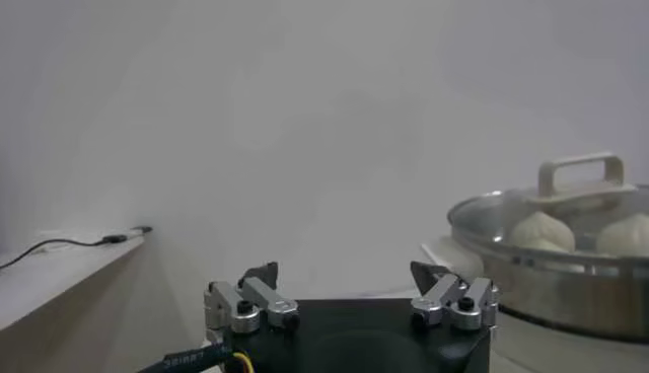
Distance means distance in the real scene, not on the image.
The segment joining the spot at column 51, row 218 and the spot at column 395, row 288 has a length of 700 mm.
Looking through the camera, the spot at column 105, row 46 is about 607 mm away.
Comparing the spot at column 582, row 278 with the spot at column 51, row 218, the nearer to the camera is the spot at column 582, row 278.
